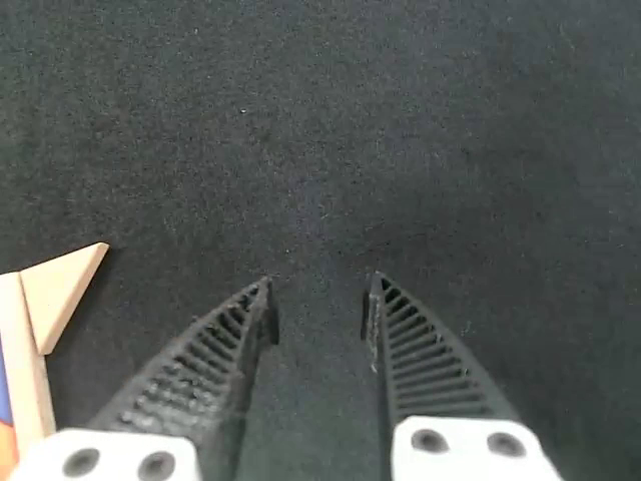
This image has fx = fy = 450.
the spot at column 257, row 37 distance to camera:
8.3 inches
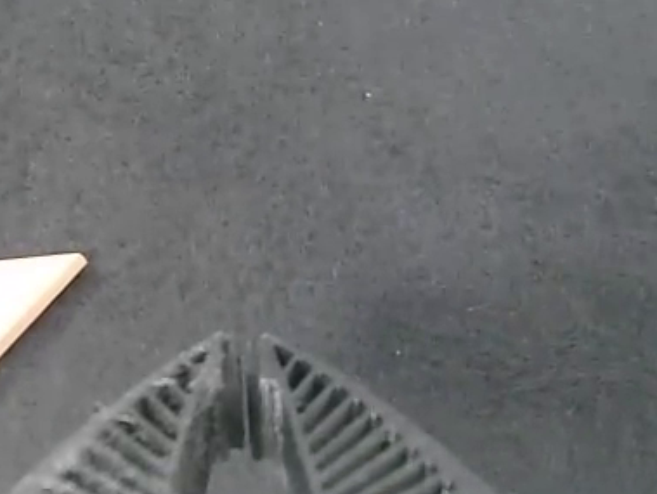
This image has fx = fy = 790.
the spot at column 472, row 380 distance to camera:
7.2 inches
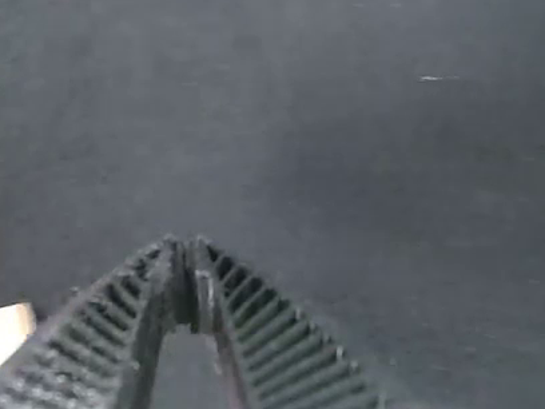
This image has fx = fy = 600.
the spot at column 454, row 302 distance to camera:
6.3 inches
